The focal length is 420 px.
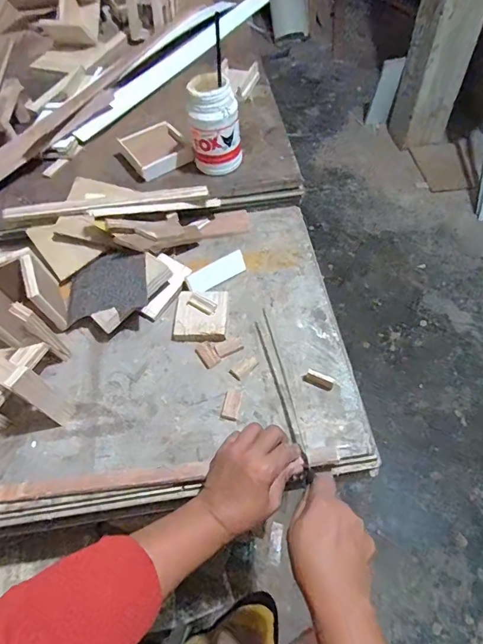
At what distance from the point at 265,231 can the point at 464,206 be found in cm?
156.6

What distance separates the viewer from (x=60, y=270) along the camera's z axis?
2.167 ft

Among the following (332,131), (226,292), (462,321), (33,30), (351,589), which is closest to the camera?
(351,589)

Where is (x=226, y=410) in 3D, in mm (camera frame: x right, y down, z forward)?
(-19, 112, 525)

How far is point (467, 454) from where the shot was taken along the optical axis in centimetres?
128.8

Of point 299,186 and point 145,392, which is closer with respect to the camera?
point 145,392

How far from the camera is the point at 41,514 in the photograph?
0.481 m

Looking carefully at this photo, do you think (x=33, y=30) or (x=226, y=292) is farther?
(x=33, y=30)

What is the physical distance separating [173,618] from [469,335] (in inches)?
51.59

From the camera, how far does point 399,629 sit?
1.044 metres

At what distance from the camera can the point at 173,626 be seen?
103.2 cm

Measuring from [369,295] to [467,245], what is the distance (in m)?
0.528

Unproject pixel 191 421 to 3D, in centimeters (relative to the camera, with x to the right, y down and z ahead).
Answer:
(-6.3, 12.6, 52.5)

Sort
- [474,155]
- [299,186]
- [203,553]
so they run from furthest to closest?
[474,155] > [299,186] > [203,553]

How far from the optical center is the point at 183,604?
41.70 inches

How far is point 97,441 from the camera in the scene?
1.688ft

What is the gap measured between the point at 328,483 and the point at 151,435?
0.219m

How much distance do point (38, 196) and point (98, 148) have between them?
14.3 centimetres

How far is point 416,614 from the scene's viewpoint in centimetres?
107.7

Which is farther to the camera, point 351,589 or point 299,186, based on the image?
point 299,186

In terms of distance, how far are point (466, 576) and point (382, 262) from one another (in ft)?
3.739

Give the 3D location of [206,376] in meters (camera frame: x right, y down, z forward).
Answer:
(-0.046, 0.072, 0.556)

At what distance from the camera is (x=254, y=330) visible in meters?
0.593
